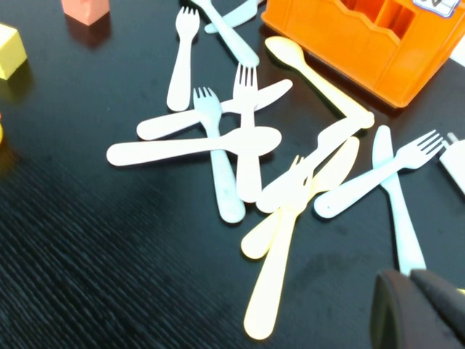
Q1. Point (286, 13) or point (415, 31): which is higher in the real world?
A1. It's point (415, 31).

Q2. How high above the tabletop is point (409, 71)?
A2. It's 1.9 inches up.

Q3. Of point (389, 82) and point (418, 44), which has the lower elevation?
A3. It's point (389, 82).

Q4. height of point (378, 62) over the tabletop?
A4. Its height is 1.6 inches.

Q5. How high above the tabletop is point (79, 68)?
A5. It's 0.0 inches up.

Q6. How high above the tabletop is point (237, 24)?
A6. Its height is 0.0 inches.

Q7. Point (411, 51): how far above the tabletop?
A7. Its height is 2.7 inches.

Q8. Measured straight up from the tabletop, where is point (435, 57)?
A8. Its height is 2.9 inches.

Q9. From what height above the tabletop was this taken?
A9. It's 12.9 inches up.

